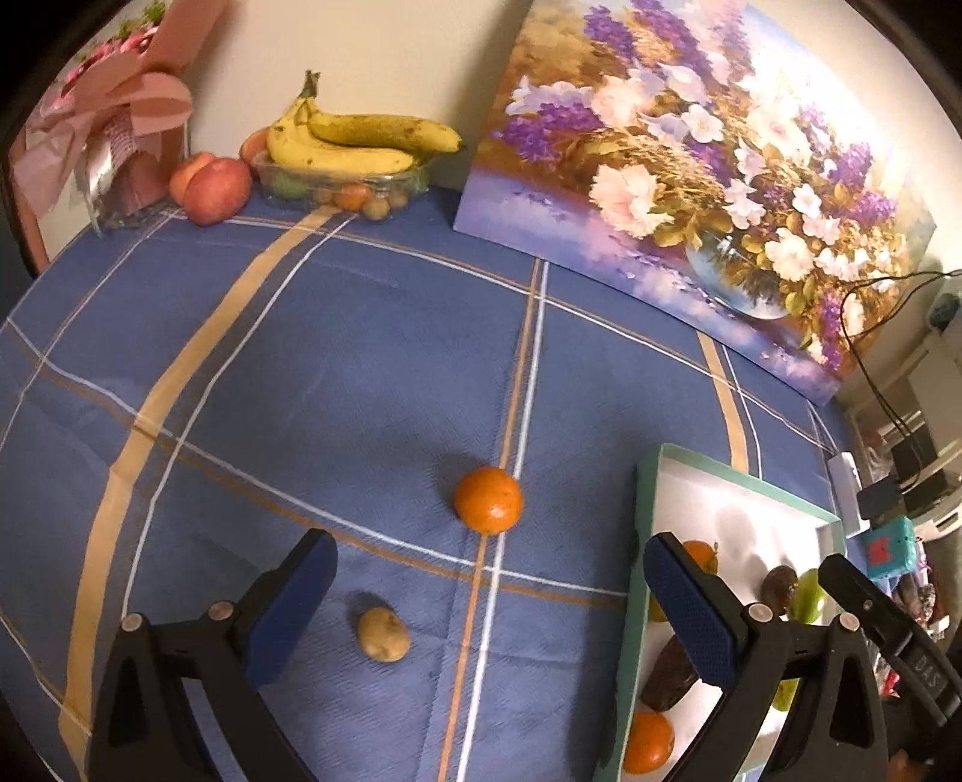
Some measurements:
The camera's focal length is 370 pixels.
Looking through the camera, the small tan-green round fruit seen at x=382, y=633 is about 14 centimetres away.
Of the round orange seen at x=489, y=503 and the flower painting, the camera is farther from the flower painting.
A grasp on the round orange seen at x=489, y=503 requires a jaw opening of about 3 centimetres.
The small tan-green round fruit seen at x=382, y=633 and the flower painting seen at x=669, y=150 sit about 42 centimetres from each other.
